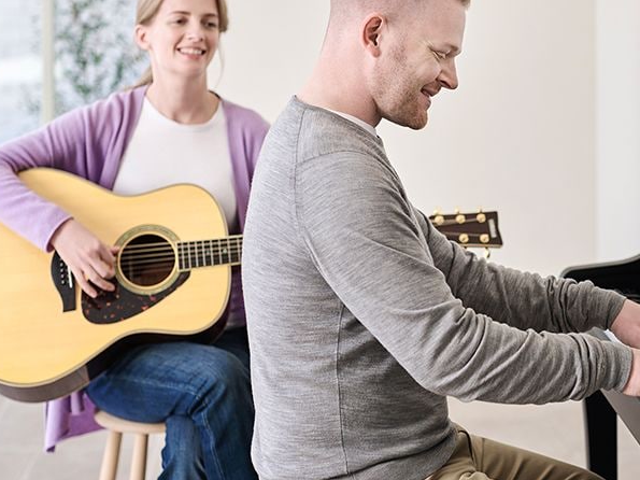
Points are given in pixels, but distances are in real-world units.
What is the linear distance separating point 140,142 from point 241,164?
0.23 metres

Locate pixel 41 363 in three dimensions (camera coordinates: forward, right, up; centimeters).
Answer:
(229, -55, -24)

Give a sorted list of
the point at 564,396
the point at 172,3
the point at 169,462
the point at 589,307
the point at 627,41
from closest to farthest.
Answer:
the point at 564,396 → the point at 589,307 → the point at 169,462 → the point at 172,3 → the point at 627,41

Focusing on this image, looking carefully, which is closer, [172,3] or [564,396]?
[564,396]

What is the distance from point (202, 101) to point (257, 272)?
1.14 meters

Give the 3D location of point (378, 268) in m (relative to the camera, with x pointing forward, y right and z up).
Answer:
(1.42, 0.07, -0.04)

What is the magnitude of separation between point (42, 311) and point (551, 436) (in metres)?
1.78

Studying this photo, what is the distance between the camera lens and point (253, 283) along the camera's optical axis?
61.8 inches

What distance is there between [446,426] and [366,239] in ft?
1.25

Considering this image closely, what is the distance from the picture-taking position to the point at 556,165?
4105mm

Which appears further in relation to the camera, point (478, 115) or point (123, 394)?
point (478, 115)

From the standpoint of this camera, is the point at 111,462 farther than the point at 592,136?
No

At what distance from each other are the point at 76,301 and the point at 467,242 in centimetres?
80

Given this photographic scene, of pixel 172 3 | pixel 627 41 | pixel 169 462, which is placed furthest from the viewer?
pixel 627 41

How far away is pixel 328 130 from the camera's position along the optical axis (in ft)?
4.96

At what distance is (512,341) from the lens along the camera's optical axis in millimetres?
1443

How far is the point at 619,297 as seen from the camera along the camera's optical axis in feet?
5.86

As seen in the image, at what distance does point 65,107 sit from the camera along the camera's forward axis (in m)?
4.29

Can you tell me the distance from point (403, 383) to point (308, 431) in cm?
15

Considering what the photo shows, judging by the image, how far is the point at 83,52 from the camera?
4256 millimetres

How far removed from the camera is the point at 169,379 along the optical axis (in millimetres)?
2207

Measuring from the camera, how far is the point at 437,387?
1442 millimetres

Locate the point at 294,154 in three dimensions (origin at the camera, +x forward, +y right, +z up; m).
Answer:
(1.51, -0.03, 0.11)
